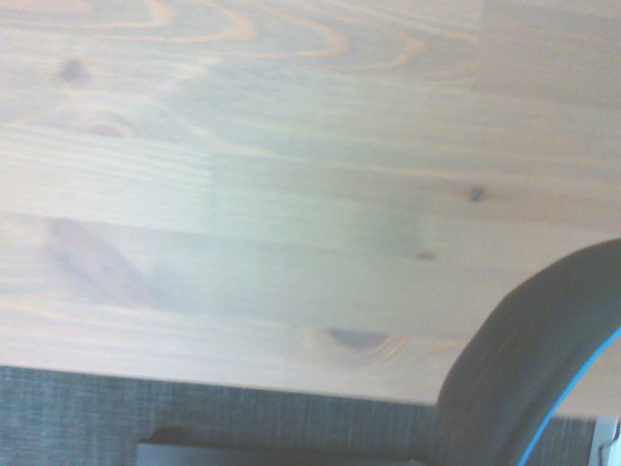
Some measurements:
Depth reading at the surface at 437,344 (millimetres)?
311 mm.
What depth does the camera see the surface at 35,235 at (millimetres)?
292 mm.
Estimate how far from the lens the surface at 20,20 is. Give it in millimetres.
271 mm.
